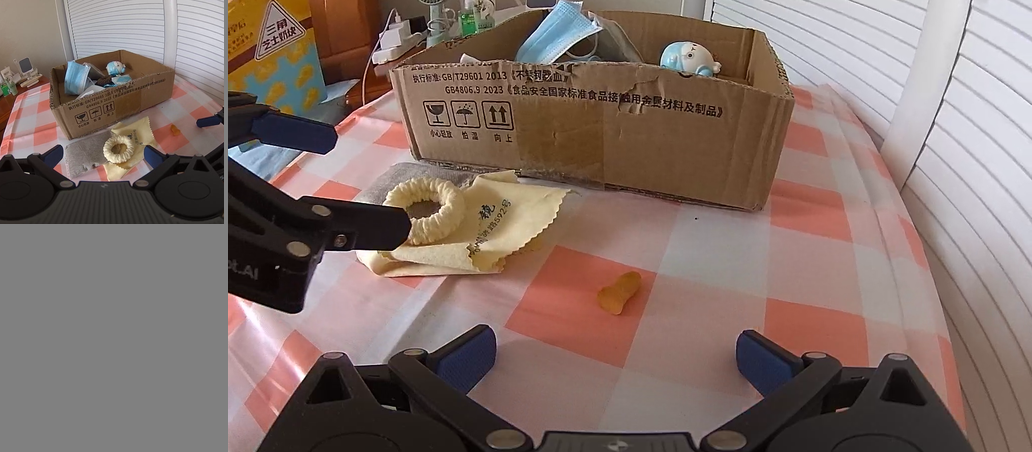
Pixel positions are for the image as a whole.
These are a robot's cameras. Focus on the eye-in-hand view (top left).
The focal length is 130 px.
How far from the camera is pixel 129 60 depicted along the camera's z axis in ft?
1.319

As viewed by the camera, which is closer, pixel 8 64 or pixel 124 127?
pixel 124 127

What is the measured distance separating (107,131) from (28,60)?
634 mm

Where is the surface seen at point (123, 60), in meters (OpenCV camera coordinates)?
(0.044, -0.182, 0.434)

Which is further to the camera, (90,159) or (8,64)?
(8,64)

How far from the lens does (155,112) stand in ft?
0.869

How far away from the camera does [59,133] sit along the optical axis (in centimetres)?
24.0

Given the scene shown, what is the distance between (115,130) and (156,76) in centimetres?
12.5

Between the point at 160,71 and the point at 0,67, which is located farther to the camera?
the point at 0,67

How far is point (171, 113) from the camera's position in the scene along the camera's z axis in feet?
0.847

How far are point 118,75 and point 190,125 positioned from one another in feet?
0.698

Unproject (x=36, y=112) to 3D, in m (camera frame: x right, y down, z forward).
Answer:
(-0.201, -0.001, 0.301)

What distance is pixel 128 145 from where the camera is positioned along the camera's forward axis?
0.593 feet

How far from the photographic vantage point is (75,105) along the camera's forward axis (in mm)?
185

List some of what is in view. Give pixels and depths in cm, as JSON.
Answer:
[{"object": "cardboard box", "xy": [123, 101], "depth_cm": 22.4}, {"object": "brown scrunchie", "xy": [103, 80], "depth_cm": 31.6}, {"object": "cream scrunchie", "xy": [118, 148], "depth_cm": 18.7}, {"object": "blue plush toy", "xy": [115, 67], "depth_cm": 34.7}, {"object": "grey pouch", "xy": [83, 158], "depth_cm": 17.6}, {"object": "pale yellow cloth", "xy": [133, 136], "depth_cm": 20.9}]

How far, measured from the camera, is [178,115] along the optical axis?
9.84 inches

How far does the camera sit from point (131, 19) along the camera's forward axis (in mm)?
469

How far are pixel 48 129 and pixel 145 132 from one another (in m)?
0.197
